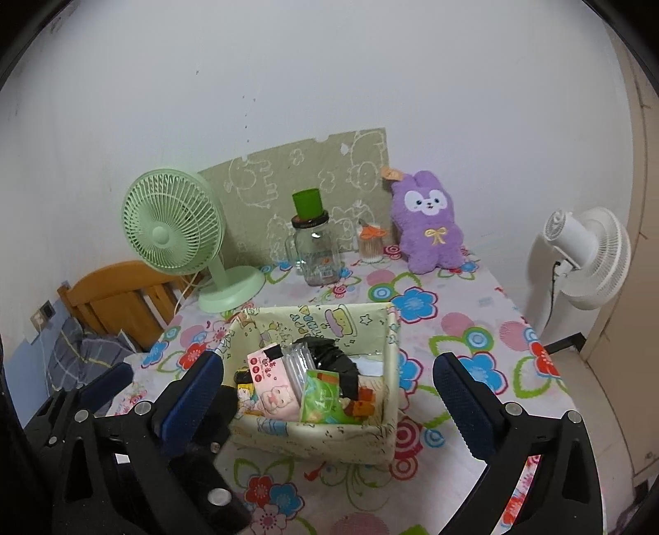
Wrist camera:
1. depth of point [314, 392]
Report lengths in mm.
approximately 205 millimeters
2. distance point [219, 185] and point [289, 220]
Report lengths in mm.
approximately 199 millimeters
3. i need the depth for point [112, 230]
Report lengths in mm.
approximately 597 millimeters
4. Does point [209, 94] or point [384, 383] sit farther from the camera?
point [209, 94]
